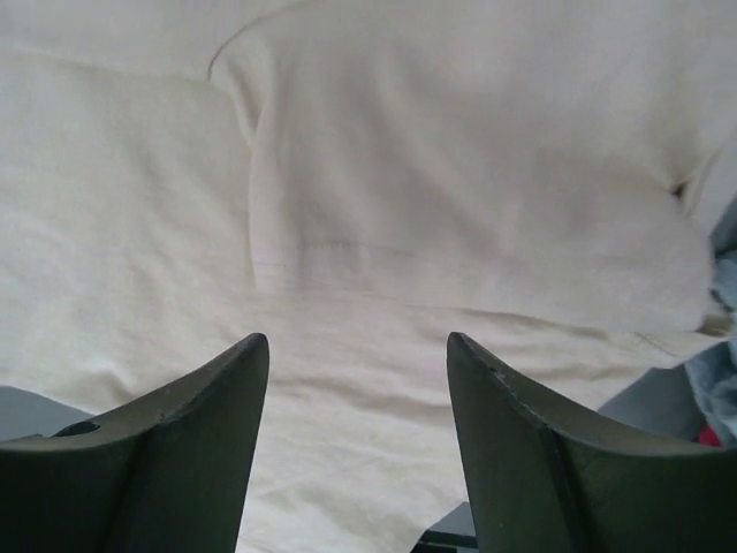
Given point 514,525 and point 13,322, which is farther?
point 13,322

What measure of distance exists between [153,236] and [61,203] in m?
0.040

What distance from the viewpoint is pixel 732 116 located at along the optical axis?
175 mm

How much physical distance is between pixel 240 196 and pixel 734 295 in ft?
0.708

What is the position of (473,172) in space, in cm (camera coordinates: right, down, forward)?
(4.4, -4.5, 18.7)

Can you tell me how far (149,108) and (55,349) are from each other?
5.51 inches

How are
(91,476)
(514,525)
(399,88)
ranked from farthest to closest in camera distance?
(399,88)
(514,525)
(91,476)

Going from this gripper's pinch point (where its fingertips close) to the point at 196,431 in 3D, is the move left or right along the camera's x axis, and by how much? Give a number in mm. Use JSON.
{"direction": "left", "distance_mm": 28}

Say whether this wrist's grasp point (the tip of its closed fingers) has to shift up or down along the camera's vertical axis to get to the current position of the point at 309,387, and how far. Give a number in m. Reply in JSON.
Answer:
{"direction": "down", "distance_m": 0.037}

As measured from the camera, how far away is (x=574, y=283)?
0.686 ft

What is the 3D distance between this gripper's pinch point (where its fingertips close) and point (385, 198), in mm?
71

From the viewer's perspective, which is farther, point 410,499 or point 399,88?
point 410,499

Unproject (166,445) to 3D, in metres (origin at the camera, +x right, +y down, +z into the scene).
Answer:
(-0.032, 0.026, 0.071)

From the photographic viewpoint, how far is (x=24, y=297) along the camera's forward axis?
21.7cm

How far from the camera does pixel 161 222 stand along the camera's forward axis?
0.198 m

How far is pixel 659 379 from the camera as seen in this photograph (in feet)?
0.768

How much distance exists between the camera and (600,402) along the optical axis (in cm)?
23.9

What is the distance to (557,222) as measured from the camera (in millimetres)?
196

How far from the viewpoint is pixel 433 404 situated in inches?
9.62

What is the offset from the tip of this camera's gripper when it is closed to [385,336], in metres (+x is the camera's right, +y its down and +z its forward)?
(0.012, 0.008, 0.076)

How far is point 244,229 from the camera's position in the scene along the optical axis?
20.0 cm

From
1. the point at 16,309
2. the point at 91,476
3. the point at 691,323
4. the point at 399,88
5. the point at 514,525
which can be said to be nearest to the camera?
the point at 91,476

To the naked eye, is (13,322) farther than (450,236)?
Yes

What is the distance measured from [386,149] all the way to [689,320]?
6.04 inches

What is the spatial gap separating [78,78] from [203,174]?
5.6cm

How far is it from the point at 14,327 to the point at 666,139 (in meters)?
0.313

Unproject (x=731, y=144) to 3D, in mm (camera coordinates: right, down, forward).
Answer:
(146, -55, 180)
